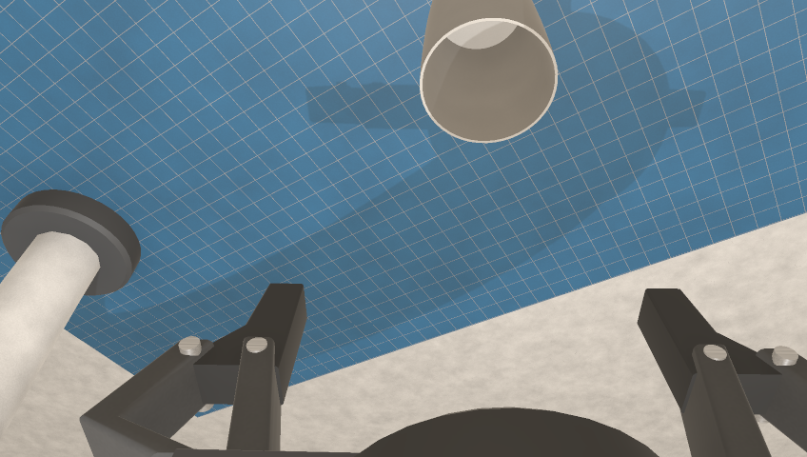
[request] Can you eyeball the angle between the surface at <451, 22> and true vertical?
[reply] about 0 degrees
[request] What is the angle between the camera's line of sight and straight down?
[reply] about 42 degrees
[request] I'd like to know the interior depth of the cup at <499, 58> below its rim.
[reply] about 84 millimetres
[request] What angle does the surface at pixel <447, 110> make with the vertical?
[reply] about 1 degree
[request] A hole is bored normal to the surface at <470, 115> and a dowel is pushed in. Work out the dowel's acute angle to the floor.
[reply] about 1 degree
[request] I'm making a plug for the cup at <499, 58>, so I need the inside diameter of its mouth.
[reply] about 53 millimetres
